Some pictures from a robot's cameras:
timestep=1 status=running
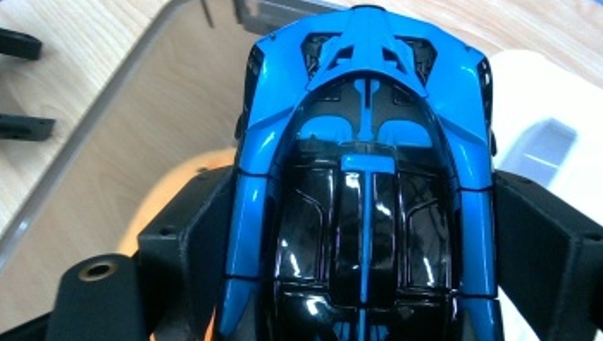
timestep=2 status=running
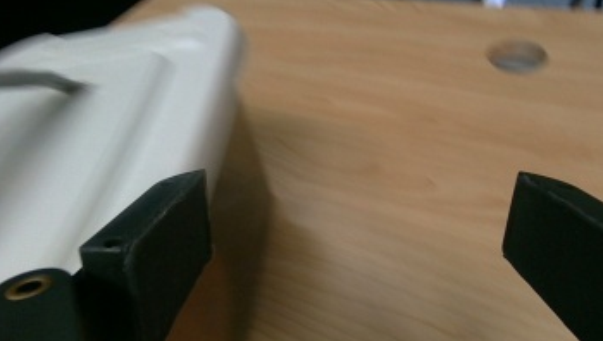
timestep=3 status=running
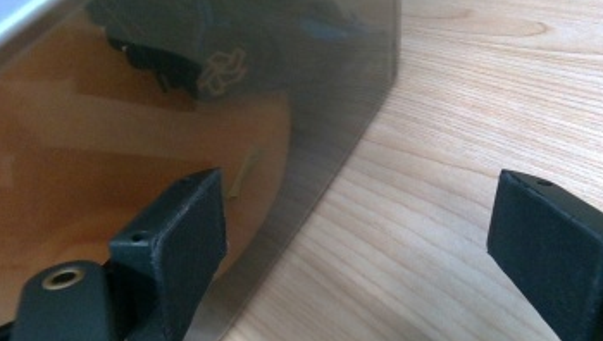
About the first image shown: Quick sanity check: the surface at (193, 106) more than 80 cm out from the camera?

no

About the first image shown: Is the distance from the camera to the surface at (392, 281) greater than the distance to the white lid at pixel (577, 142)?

no

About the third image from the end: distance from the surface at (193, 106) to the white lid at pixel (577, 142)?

33.7 cm

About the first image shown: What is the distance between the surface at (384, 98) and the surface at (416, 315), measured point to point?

4.8 cm

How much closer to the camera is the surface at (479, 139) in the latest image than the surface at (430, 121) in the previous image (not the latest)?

14.4 cm

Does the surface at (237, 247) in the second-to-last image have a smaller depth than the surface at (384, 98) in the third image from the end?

no

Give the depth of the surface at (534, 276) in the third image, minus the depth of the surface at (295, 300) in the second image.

-15.5 cm

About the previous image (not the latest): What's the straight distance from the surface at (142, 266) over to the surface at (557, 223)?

8.4 cm

